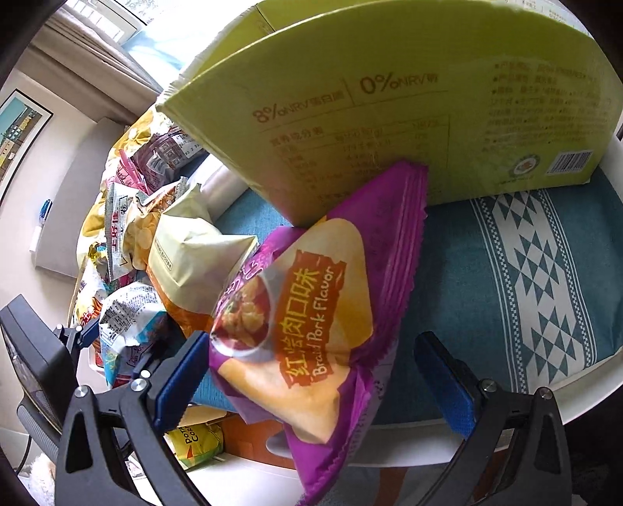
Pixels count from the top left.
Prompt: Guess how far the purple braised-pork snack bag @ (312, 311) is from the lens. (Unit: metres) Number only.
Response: 0.085

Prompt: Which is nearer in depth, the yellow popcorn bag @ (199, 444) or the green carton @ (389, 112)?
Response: green carton

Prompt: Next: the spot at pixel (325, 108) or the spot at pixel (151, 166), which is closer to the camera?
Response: spot at pixel (325, 108)

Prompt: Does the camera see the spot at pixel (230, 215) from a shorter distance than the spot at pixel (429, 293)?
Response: no

